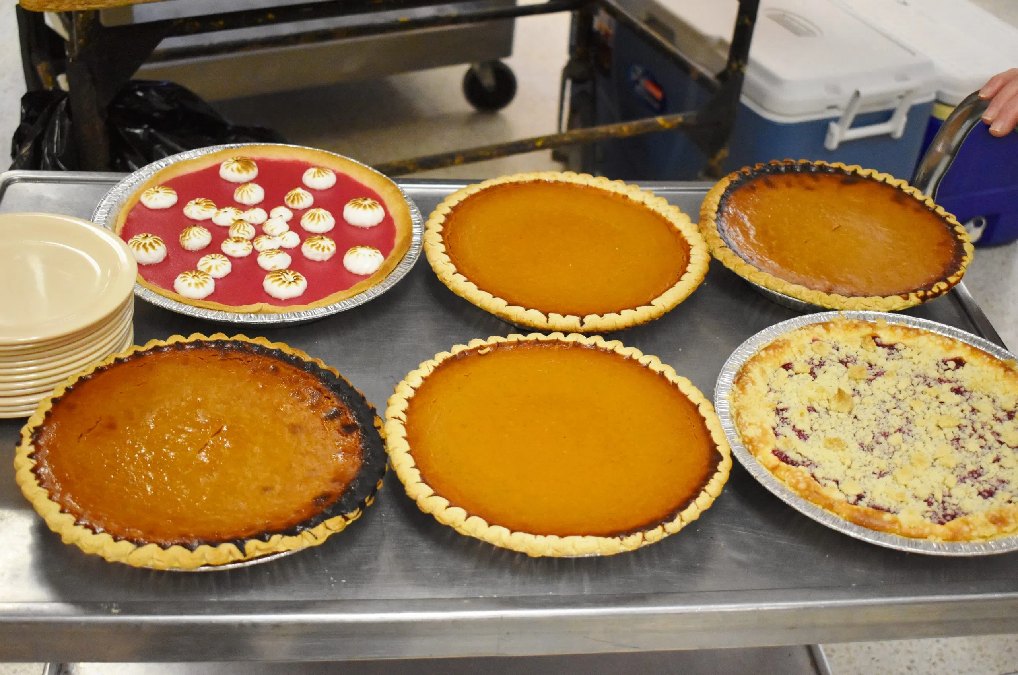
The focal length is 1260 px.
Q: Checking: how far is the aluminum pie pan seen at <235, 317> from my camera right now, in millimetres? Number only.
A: 1051
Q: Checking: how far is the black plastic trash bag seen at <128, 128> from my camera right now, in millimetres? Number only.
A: 1489
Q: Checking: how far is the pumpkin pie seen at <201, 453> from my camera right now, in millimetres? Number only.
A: 949
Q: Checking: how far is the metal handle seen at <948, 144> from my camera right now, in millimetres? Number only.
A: 1211
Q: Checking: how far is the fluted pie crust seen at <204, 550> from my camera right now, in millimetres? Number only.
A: 875
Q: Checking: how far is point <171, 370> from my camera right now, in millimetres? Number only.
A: 998
